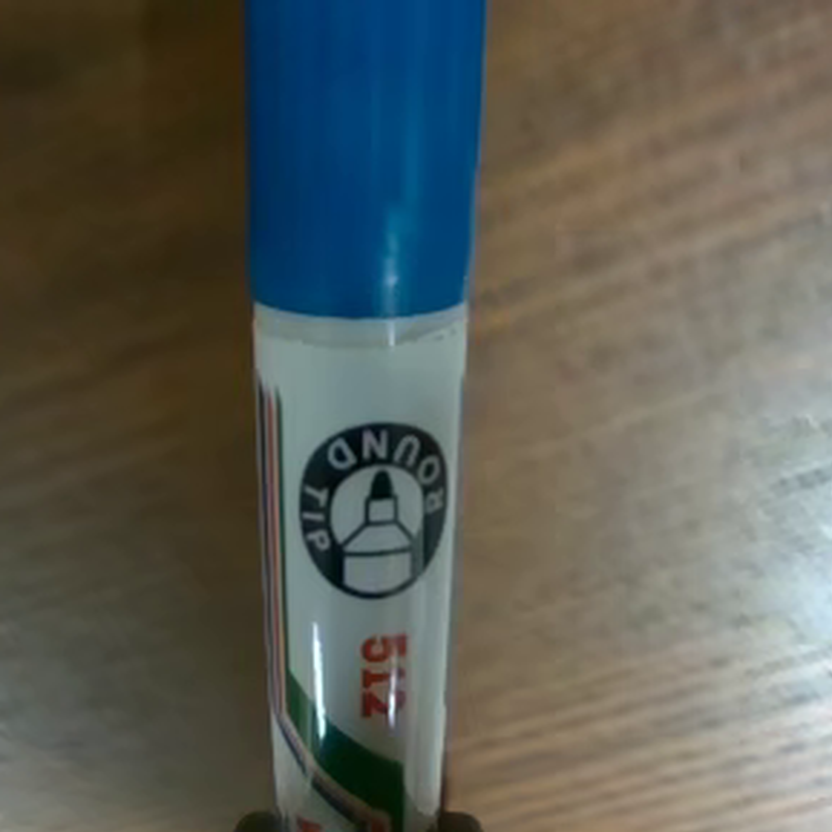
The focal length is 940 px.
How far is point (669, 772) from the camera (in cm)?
9.5
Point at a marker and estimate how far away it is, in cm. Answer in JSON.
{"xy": [361, 67], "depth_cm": 5.6}
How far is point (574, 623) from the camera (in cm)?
8.8
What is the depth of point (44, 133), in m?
0.07
